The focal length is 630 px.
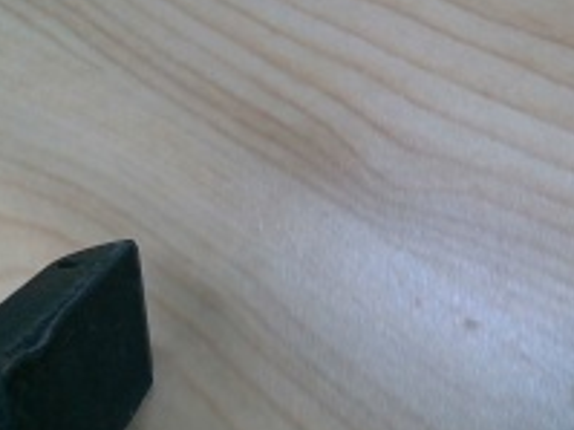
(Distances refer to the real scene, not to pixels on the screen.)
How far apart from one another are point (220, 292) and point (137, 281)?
0.021 m

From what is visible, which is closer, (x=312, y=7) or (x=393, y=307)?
(x=393, y=307)

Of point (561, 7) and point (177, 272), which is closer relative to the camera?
point (177, 272)

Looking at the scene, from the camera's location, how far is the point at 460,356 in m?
0.097

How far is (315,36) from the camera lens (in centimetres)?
13.4

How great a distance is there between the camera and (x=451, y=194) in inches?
4.39

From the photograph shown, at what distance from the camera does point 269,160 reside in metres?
0.119

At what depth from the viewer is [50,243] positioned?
0.115 m

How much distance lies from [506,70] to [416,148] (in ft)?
0.089

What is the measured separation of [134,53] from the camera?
0.136 m

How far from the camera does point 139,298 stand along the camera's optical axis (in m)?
0.088

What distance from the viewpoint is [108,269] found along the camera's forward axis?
0.082 m

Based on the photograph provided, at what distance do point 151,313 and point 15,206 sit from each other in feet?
0.113

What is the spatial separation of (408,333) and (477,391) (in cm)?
1.4

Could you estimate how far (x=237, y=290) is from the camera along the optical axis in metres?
0.107

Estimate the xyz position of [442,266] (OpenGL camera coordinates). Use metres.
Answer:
(0.027, -0.009, -0.105)

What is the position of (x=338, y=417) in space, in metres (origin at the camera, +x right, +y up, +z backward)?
(0.008, -0.031, -0.094)

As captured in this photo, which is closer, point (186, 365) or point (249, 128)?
point (186, 365)

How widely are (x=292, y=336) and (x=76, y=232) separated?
4.4 centimetres

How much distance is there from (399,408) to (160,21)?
3.75 inches

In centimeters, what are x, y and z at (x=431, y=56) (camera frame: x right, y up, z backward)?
(3.0, 3.2, -12.8)

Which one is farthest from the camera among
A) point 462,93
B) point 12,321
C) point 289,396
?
point 462,93

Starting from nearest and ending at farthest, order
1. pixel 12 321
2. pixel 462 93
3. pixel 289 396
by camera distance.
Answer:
pixel 12 321 → pixel 289 396 → pixel 462 93
